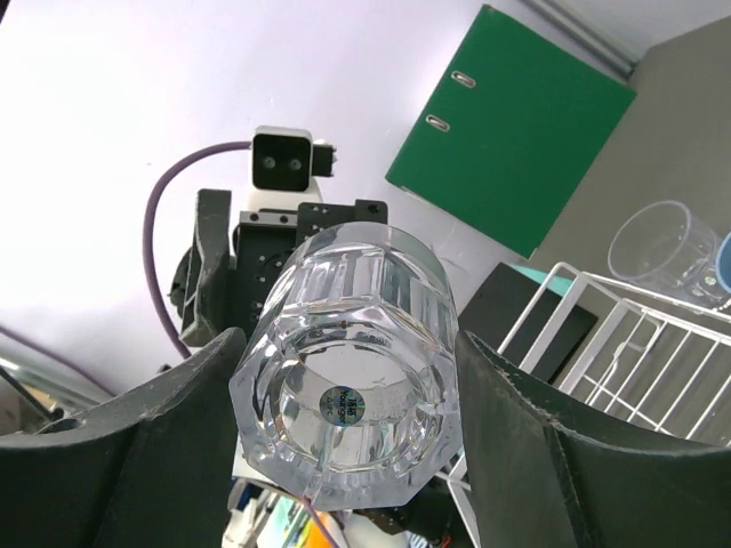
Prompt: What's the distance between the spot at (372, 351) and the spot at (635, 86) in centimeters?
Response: 81.3

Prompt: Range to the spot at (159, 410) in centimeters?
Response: 8.0

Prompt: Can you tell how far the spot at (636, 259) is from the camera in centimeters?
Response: 51.0

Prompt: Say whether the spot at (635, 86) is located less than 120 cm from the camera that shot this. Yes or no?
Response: yes

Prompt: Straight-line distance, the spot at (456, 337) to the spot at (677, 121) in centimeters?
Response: 63.5

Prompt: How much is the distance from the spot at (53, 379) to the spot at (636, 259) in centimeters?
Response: 101.7

